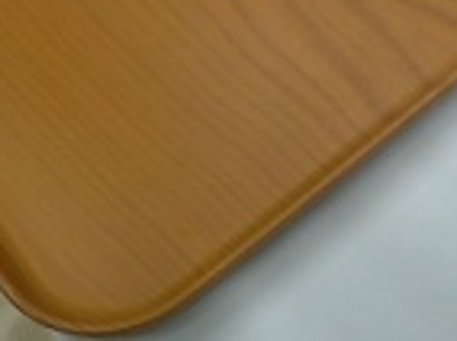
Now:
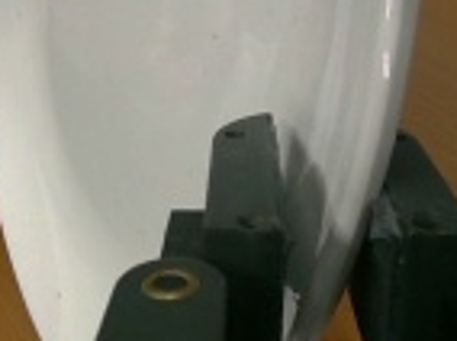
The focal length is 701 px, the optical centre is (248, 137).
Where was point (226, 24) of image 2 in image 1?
out of view
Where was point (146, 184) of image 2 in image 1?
out of view
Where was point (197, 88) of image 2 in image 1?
out of view
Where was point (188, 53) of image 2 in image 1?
out of view
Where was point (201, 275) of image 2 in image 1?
on the gripper
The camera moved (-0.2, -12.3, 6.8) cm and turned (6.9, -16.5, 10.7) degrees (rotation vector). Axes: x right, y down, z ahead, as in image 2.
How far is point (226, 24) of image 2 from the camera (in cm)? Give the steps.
In image 1: out of view, so can't triangulate
Depth ≈ 14.2 cm
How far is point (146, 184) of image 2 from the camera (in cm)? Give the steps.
In image 1: out of view, so can't triangulate
Depth ≈ 17.3 cm
